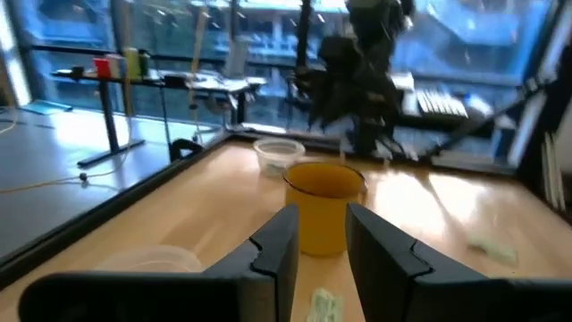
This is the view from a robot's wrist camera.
Q: Please tell me the depth of pixel <451, 247> as seen from the camera.
A: Approximately 0.42 meters.
Q: Pixel <81, 58>: less than 5 meters from camera?
A: Yep.
Q: I'm trying to tell which is farther from the camera, pixel <8, 74> or pixel <222, 78>.
A: Pixel <8, 74>.
Q: Could you check which is nearer to the camera, pixel <156, 288> or pixel <238, 213>?
A: Pixel <156, 288>.
